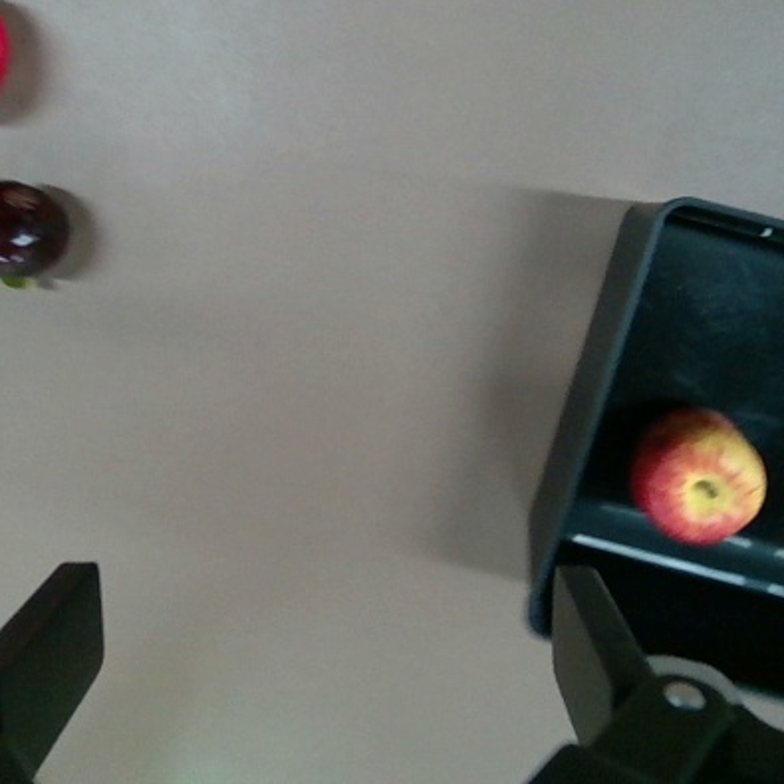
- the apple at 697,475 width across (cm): 7.2
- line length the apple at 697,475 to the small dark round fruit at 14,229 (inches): 16.0
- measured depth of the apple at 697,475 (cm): 41.5
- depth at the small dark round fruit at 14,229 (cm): 44.2
